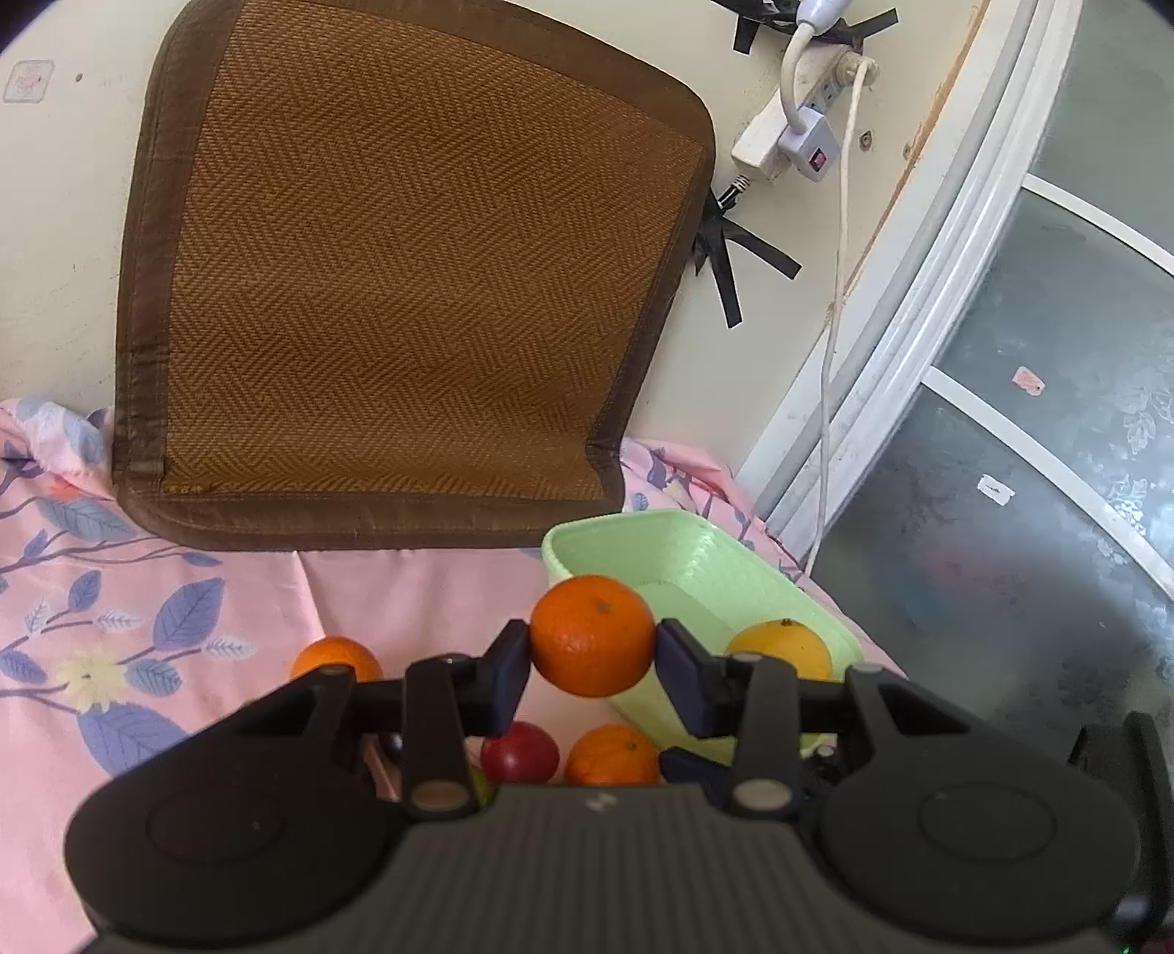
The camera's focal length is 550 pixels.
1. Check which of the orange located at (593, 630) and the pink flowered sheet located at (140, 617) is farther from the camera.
The pink flowered sheet
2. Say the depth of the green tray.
~0.377m
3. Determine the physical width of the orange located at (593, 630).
~0.034m
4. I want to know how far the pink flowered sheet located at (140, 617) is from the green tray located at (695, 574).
~0.336m
